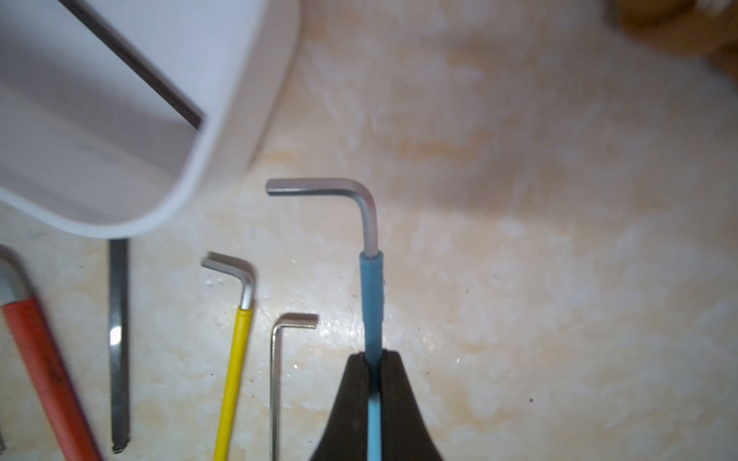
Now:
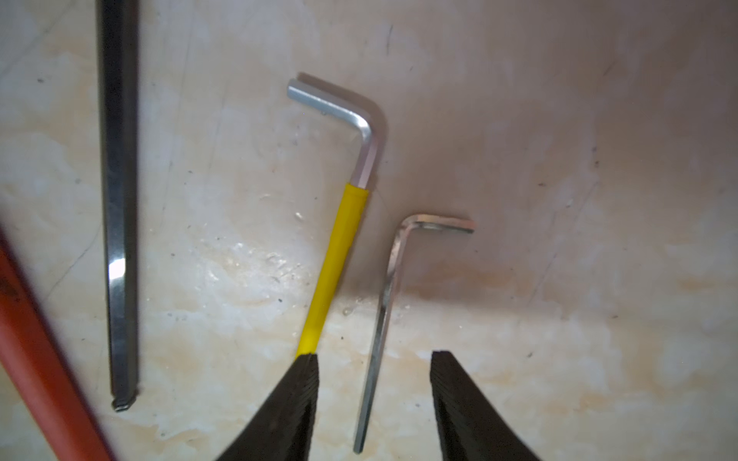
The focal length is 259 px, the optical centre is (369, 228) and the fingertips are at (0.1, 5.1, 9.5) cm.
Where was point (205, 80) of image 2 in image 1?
[161, 259]
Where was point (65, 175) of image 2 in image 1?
[91, 311]
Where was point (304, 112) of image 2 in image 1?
[213, 270]
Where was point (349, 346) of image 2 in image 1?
[258, 402]
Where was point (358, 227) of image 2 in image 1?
[251, 328]
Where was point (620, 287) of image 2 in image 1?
[424, 353]
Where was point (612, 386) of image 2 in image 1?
[443, 422]
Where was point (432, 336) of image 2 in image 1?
[309, 392]
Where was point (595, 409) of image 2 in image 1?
[437, 440]
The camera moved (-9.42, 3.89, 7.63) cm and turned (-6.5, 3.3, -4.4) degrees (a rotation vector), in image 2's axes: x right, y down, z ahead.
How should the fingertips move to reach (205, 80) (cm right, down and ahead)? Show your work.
In image 1: (161, 259)
Lens distortion: small, but non-square pixels can throw off triangulation
Depth by eye ≈ 9.4 cm
Right of the camera ≈ -6.0 cm
Down from the camera ≈ -5.0 cm
Offset = (right, down, depth) − fingertips = (-6.0, -5.0, 9.4) − (0.1, 5.1, 9.5) = (-6.1, -10.1, -0.1) cm
Between the fingers? no
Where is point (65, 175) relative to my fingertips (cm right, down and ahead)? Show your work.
In image 1: (91, 311)
Lens distortion: small, but non-square pixels can throw off triangulation
Depth by eye ≈ 10.2 cm
Right of the camera ≈ -12.0 cm
Down from the camera ≈ -1.9 cm
Offset = (right, down, depth) − fingertips = (-12.0, -1.9, 10.2) − (0.1, 5.1, 9.5) = (-12.1, -7.0, 0.7) cm
Between the fingers? no
